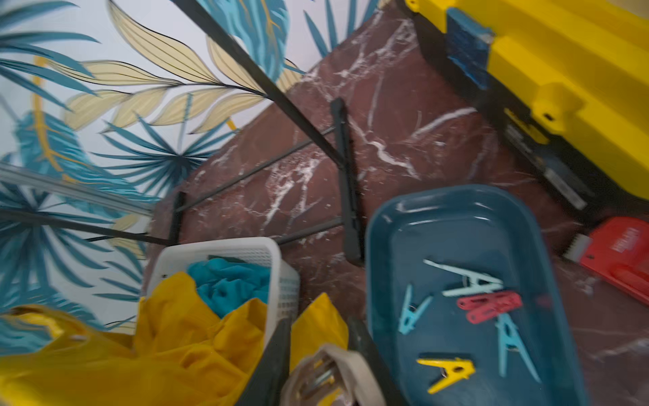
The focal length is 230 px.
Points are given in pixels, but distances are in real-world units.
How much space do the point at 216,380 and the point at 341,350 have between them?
10.41 inches

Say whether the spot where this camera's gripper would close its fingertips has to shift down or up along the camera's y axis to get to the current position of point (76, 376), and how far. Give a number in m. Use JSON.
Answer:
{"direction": "down", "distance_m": 0.079}

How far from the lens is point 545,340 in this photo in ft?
0.684

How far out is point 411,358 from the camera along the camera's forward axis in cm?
27.6

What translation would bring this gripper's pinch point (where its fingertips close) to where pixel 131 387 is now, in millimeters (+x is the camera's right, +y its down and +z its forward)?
(-162, 101, 101)

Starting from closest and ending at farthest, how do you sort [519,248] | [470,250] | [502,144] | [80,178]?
[519,248] < [470,250] < [502,144] < [80,178]

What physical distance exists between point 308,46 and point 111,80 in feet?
1.524

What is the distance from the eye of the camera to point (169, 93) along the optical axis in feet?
1.892

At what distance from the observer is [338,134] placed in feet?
1.388

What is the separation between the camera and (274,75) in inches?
23.62

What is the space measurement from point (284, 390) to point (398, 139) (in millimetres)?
375

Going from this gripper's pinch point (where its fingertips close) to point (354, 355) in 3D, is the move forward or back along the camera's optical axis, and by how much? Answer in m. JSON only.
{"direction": "back", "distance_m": 0.022}

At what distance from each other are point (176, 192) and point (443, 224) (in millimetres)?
812

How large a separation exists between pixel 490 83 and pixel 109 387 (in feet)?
1.387

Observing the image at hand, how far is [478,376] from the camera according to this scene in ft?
0.789

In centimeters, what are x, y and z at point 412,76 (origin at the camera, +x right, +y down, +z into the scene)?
(16.8, -20.5, 40.9)

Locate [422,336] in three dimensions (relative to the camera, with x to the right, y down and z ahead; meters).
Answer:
(0.127, 0.155, 0.277)

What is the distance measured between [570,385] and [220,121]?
0.771m

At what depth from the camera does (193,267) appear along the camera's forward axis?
1.559 ft

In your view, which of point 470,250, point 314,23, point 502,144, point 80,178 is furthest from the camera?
point 80,178

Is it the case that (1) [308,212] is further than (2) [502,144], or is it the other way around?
(1) [308,212]

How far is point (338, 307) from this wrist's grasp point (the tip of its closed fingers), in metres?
0.277

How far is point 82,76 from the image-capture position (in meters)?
0.508

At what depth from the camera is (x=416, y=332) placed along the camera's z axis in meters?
0.282

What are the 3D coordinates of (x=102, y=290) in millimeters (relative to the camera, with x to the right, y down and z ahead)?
(-663, 261, 698)

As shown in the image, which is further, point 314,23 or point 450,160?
point 314,23

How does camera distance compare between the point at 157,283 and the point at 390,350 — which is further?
the point at 157,283
